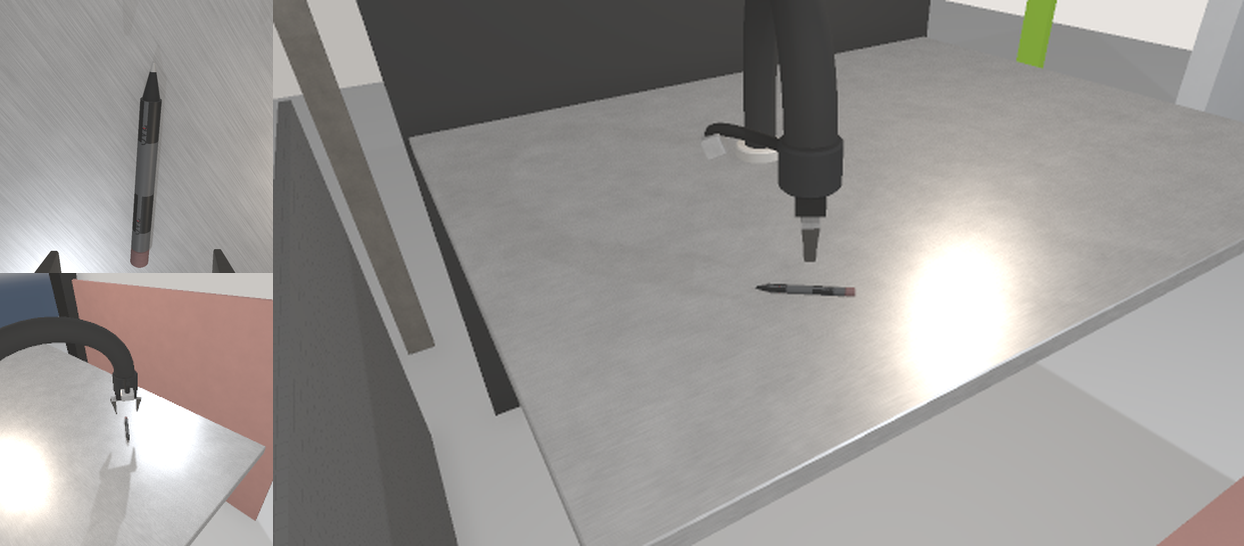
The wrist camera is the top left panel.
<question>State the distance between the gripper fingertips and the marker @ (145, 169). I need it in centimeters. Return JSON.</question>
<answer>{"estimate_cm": 6.1}</answer>
